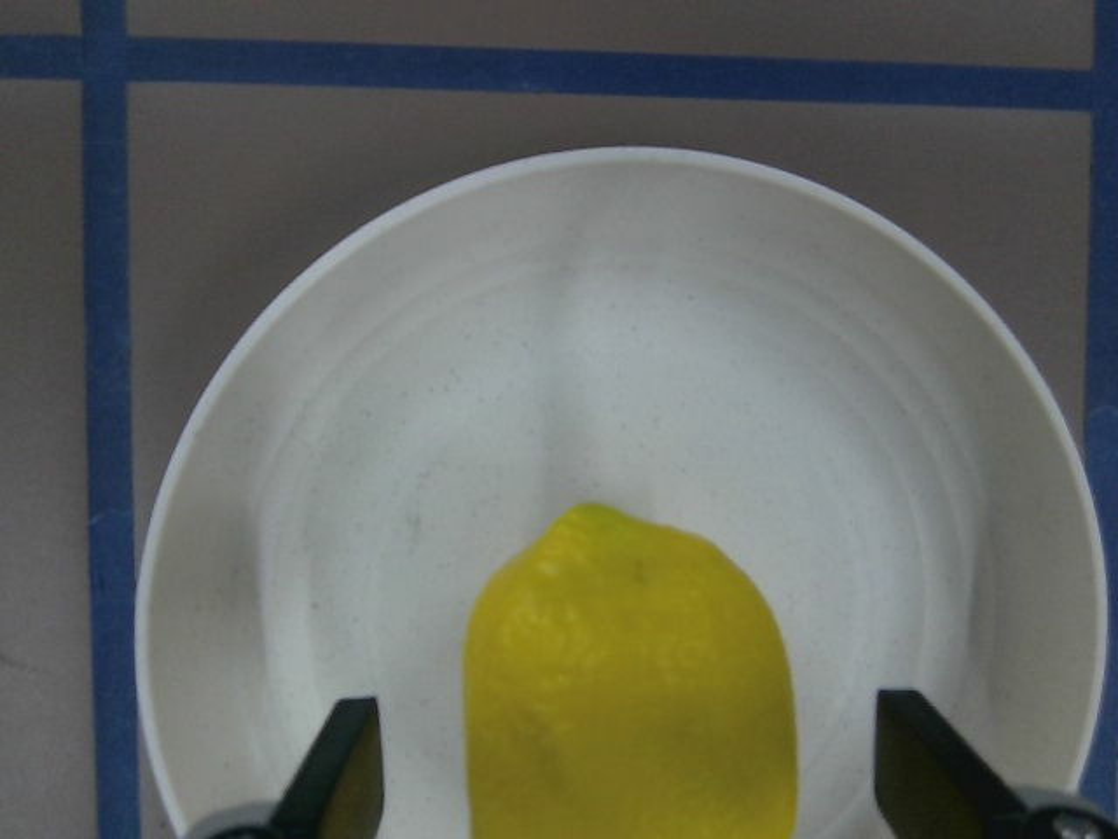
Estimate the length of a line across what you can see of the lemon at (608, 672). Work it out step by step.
Real size ≈ 5.6 cm
Edges: (465, 672), (788, 672)
Size in the image = 788 - 465 = 323 px
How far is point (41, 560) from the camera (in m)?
0.185
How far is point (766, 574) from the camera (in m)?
0.190
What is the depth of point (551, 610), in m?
0.135
